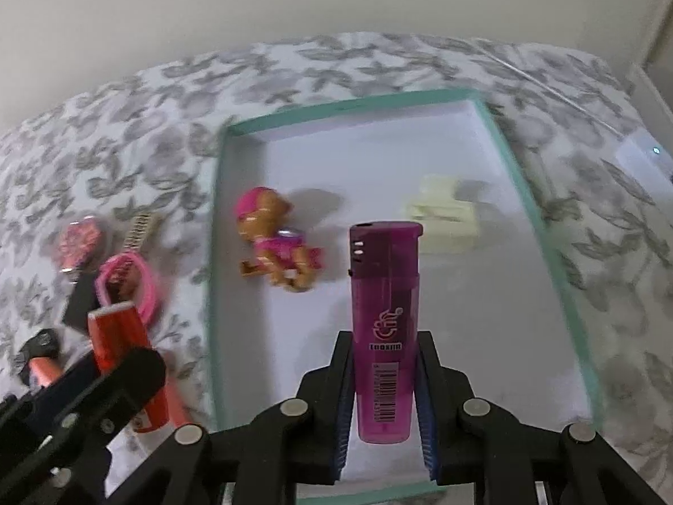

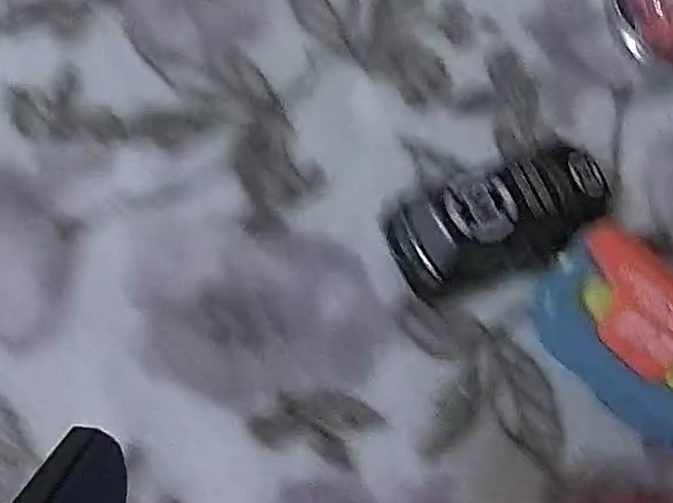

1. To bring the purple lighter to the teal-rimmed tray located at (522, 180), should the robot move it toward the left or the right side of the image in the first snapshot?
right
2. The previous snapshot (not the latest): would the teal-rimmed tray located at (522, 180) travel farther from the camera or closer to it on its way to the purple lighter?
closer
